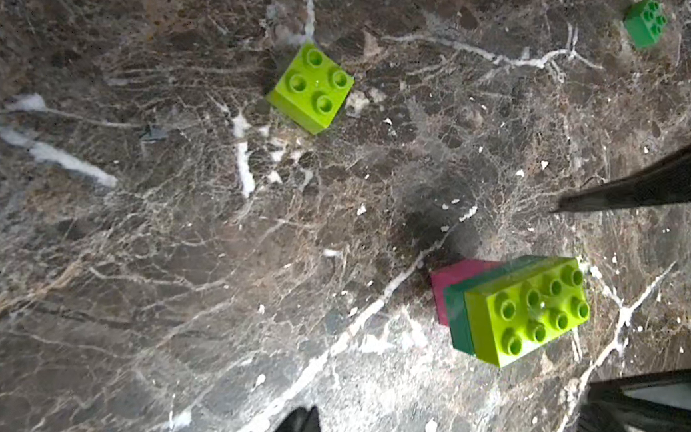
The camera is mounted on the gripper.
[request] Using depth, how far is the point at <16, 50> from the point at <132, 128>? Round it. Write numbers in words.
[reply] Five centimetres
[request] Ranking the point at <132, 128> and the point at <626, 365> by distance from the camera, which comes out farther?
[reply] The point at <626, 365>
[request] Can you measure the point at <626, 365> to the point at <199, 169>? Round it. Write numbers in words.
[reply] Thirty-six centimetres
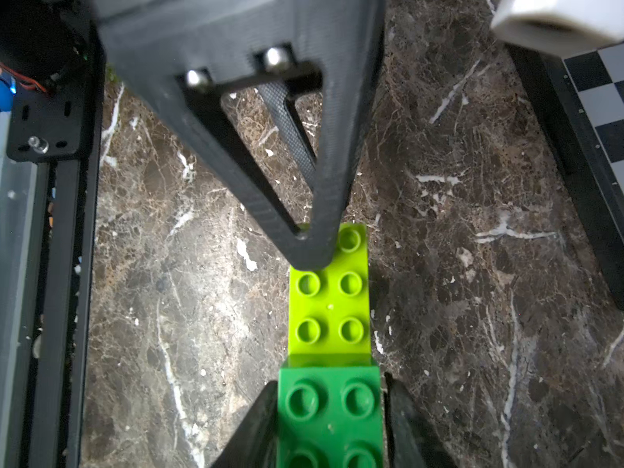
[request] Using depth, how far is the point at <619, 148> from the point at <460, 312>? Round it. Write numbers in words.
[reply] Eighteen centimetres
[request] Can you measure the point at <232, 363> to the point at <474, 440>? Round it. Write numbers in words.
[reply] Twenty centimetres
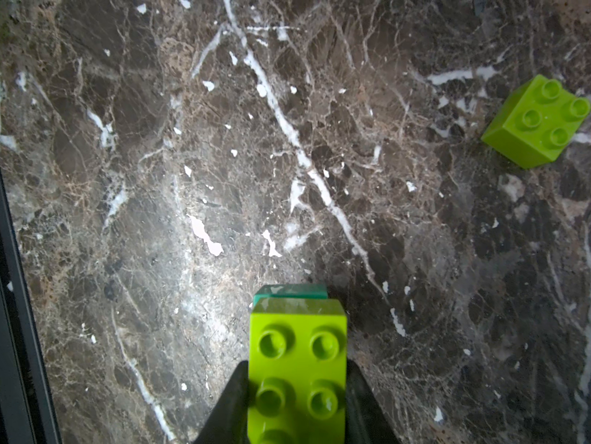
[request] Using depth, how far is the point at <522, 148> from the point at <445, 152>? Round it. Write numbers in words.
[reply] Four centimetres
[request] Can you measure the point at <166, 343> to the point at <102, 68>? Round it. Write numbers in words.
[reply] Eighteen centimetres
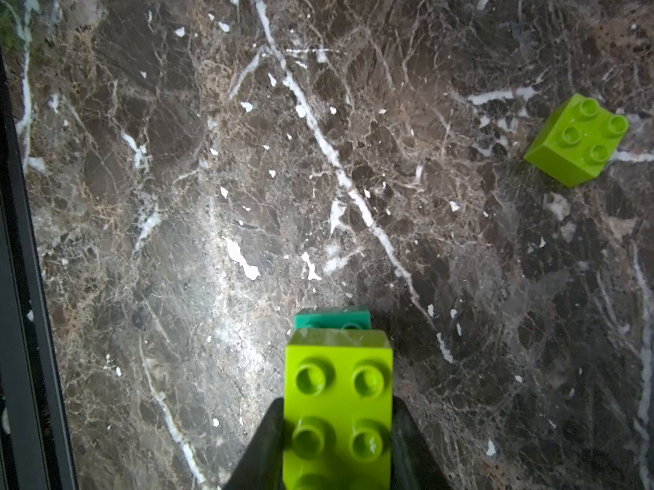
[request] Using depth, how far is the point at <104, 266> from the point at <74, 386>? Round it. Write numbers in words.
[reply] Eight centimetres
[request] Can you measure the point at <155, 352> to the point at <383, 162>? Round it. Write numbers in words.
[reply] Eighteen centimetres
